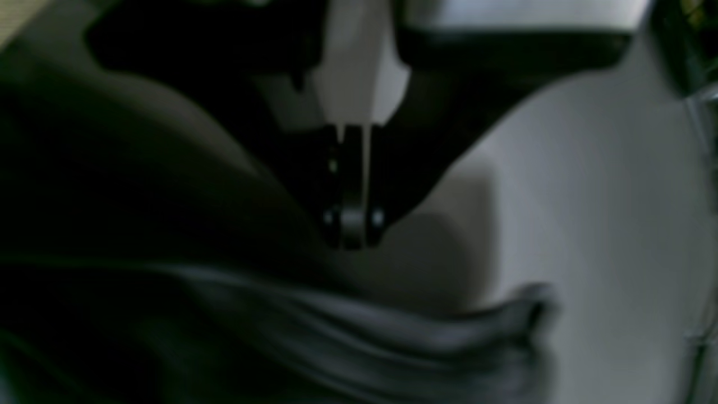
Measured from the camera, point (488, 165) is 19.0 centimetres away.
